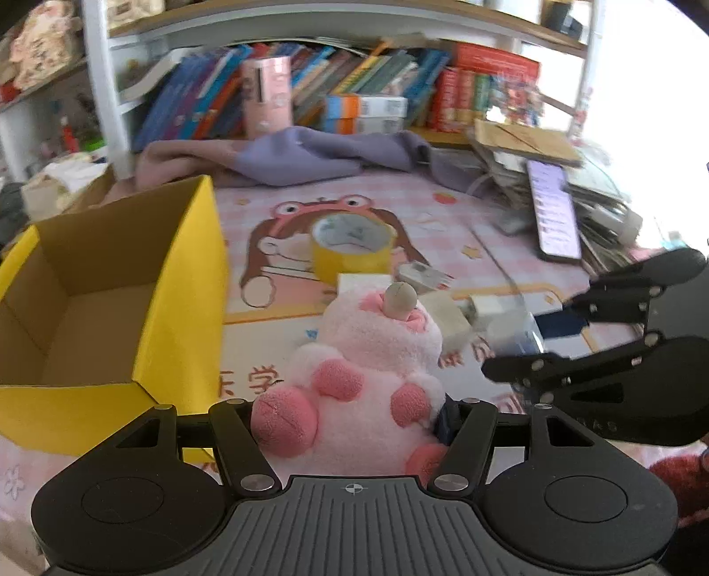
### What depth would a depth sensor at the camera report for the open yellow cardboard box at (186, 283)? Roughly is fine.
8 inches.

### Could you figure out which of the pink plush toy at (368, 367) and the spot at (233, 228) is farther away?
The spot at (233, 228).

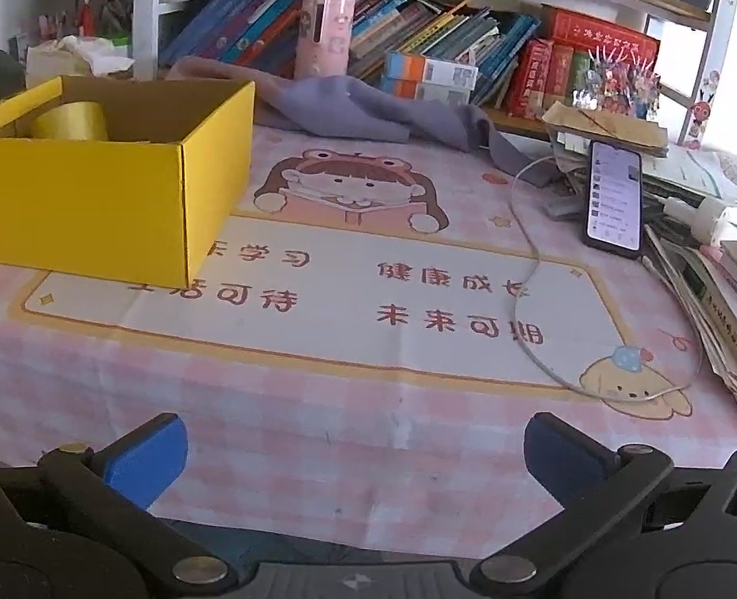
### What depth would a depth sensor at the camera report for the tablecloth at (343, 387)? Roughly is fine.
13 inches.

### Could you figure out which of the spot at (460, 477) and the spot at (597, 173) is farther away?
The spot at (597, 173).

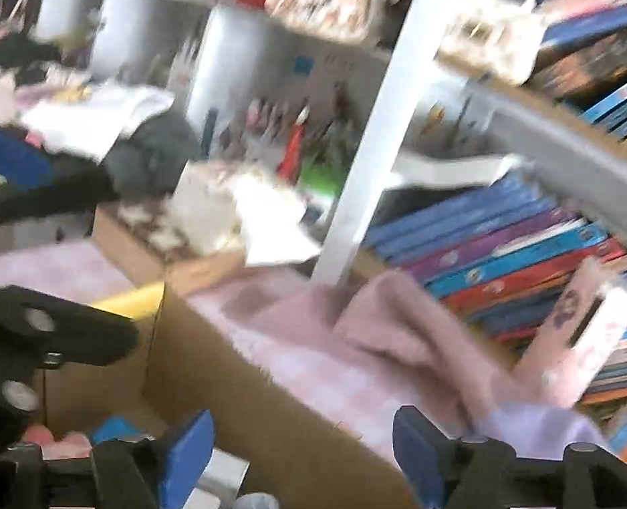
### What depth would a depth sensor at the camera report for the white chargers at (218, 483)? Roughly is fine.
11 inches.

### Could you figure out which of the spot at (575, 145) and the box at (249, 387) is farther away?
The spot at (575, 145).

